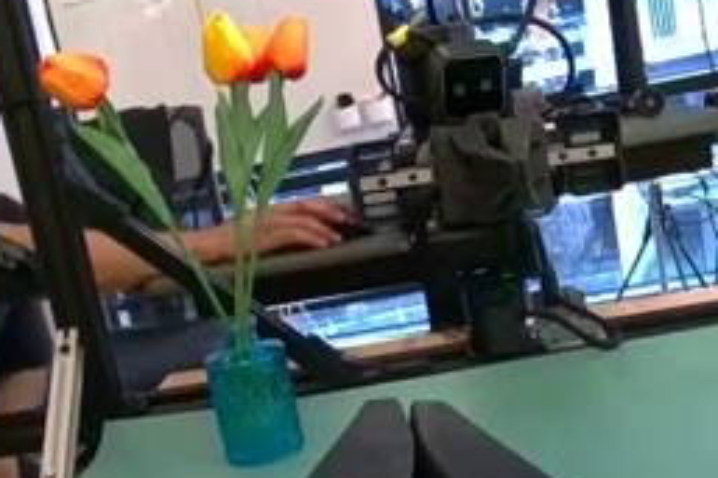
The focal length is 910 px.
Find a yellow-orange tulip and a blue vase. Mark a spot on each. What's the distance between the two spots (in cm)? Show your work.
Yellow-orange tulip: at (227, 57), depth ≈ 59.2 cm
Blue vase: at (247, 370), depth ≈ 67.4 cm
Difference across the image ≈ 21.2 cm
Depth difference = 67.4 − 59.2 = 8.2 cm
Distance = √(difference across the image² + depth difference²) = √(21.2² + 8.2²) = 22.7 cm
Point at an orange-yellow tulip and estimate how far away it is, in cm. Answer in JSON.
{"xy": [74, 71], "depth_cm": 56.6}
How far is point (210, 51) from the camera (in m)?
0.594
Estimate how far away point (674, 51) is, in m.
3.331
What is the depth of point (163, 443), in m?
0.763
